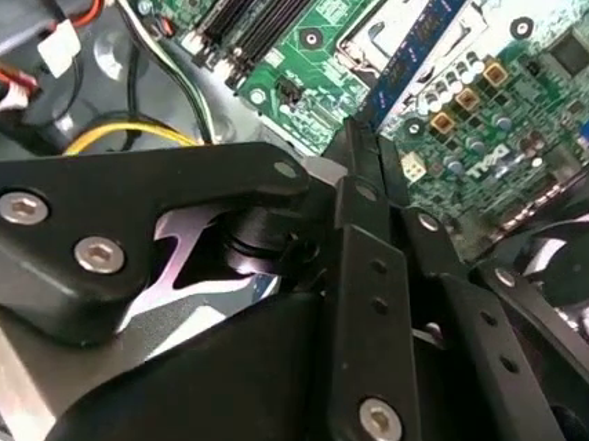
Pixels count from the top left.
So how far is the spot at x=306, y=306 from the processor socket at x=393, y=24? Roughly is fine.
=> roughly 8 inches
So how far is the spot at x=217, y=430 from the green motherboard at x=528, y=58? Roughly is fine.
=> roughly 11 inches
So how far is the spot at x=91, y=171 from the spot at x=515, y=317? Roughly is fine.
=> roughly 3 inches
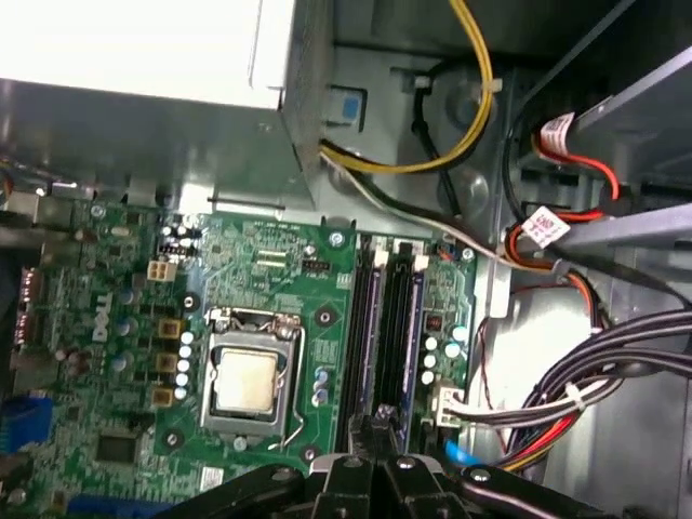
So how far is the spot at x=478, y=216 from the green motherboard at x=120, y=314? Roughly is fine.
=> roughly 8 inches
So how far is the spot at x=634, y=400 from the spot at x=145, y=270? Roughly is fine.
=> roughly 12 inches
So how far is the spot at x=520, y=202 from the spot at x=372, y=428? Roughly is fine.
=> roughly 7 inches
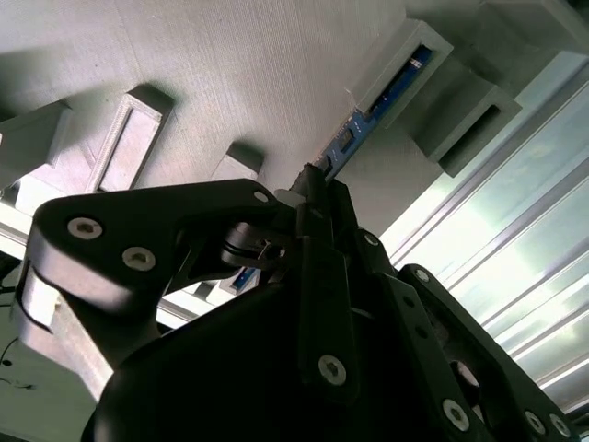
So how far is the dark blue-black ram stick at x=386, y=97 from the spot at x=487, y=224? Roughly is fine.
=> roughly 4 inches
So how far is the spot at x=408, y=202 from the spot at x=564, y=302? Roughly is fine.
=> roughly 5 inches
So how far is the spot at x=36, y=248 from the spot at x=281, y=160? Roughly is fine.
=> roughly 5 inches
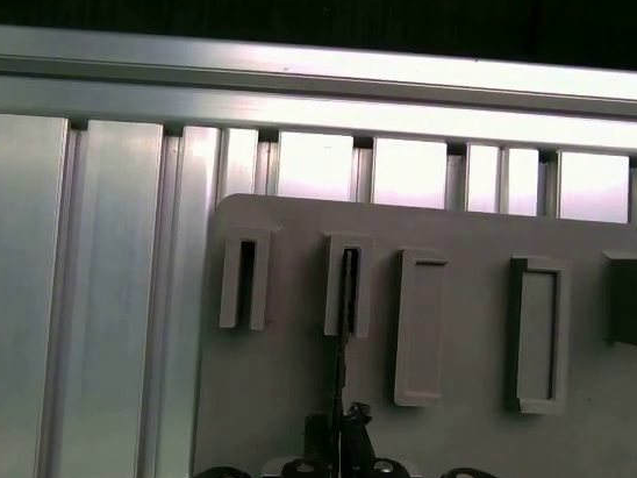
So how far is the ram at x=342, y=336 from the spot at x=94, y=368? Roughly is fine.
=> roughly 4 inches
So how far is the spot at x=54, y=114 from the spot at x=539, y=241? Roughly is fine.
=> roughly 8 inches
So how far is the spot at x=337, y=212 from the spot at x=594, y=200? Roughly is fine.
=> roughly 4 inches
